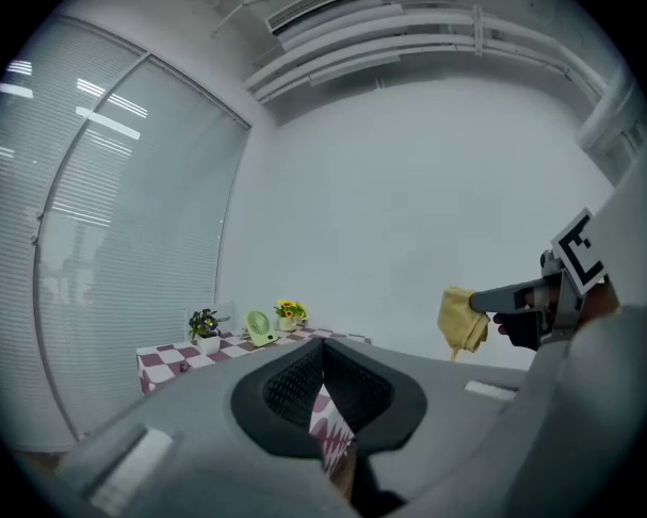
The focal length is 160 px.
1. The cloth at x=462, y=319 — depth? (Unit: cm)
17.8 cm.
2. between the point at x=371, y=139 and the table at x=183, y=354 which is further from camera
The point at x=371, y=139.
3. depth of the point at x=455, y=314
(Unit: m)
0.187 m.
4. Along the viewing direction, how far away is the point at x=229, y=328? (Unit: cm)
101.9 cm.
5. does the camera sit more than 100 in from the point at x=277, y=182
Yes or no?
No.
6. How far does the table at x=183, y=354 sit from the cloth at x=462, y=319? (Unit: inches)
29.2 in.
